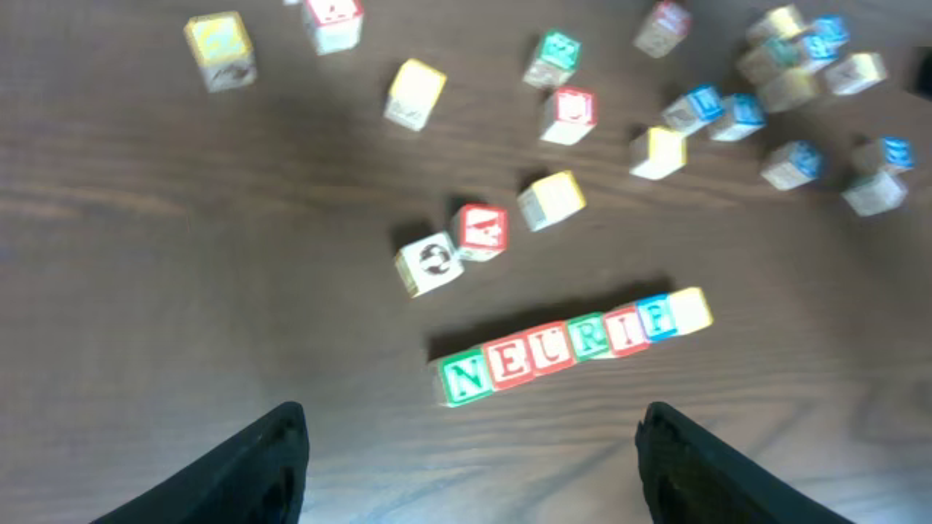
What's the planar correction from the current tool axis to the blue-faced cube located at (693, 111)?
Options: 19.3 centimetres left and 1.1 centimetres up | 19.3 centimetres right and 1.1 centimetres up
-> 19.3 centimetres right and 1.1 centimetres up
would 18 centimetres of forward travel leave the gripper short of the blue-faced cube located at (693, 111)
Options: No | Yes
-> Yes
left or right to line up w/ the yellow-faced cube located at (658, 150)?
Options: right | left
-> right
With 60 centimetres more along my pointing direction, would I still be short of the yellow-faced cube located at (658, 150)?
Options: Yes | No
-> No
